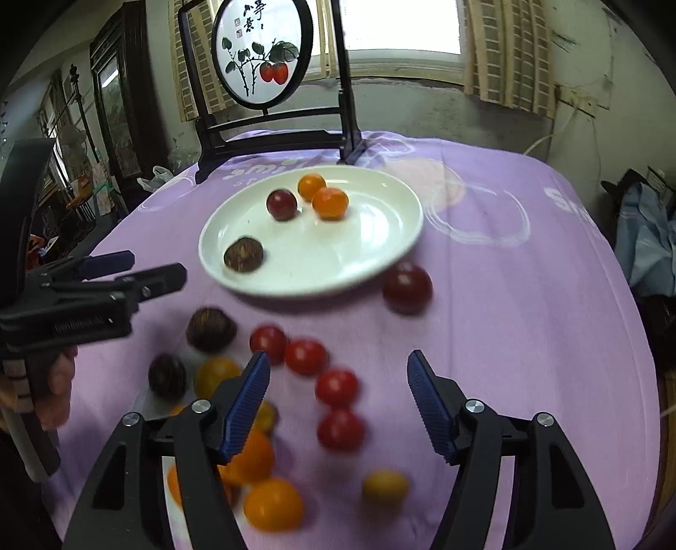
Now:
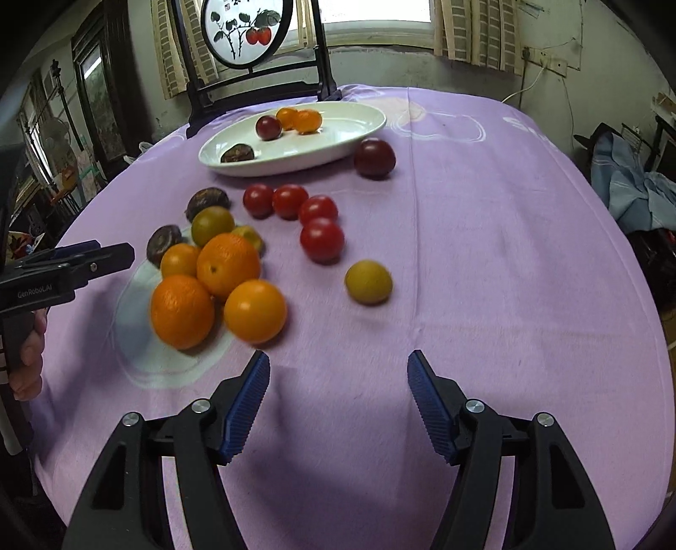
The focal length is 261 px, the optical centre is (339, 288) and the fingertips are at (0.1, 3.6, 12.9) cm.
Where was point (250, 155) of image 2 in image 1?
[259, 256]
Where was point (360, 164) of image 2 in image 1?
[391, 299]
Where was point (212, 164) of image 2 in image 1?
[213, 270]
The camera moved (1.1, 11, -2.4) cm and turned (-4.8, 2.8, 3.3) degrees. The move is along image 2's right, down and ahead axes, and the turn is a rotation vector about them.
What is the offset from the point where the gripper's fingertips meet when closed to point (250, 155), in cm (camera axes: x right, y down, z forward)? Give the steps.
In image 1: (259, 256)
Lens distortion: too large to triangulate
Depth ≈ 26.9 cm
Right of the camera ≈ -10.6 cm
Down from the camera ≈ -15.8 cm
Offset = (right, down, depth) − fingertips = (-10.6, -15.8, 26.9) − (0.1, 3.6, 12.9) = (-10.7, -19.4, 14.0) cm
Would the fingertips close on that exact spot? no
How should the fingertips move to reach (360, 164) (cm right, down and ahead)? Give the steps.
In image 1: (391, 299)
Lens distortion: too large to triangulate
Depth ≈ 23.4 cm
Right of the camera ≈ 2.1 cm
Down from the camera ≈ -12.1 cm
Offset = (right, down, depth) − fingertips = (2.1, -12.1, 23.4) − (0.1, 3.6, 12.9) = (2.0, -15.7, 10.5) cm
Would the fingertips close on that exact spot? no
